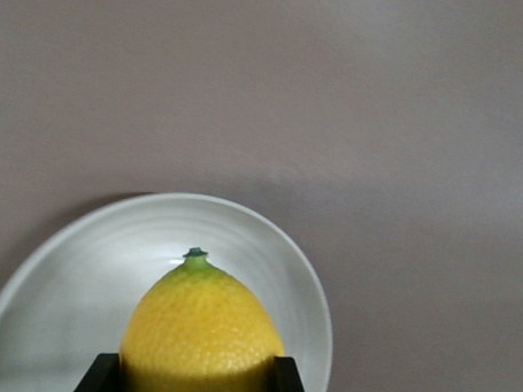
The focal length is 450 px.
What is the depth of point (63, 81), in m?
0.229
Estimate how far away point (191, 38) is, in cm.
25.2
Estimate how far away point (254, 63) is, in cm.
26.7
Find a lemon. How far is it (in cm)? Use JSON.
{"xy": [199, 385], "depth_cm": 13.1}
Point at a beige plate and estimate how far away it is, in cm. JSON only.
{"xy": [47, 309], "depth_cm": 22.6}
